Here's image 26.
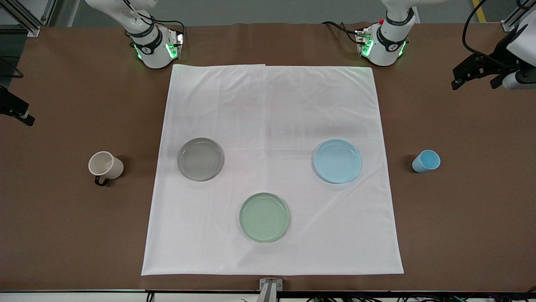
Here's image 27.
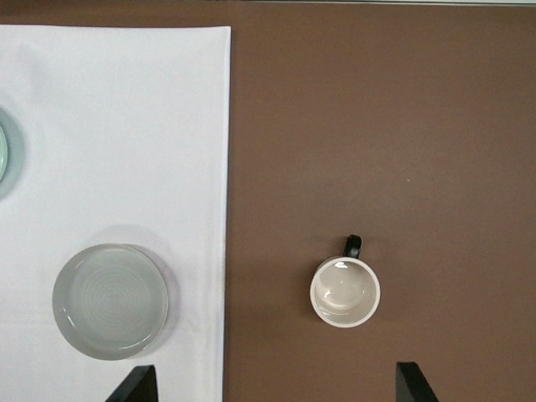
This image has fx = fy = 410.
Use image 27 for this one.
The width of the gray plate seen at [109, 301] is 184mm.
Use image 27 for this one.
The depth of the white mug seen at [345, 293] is 632mm.
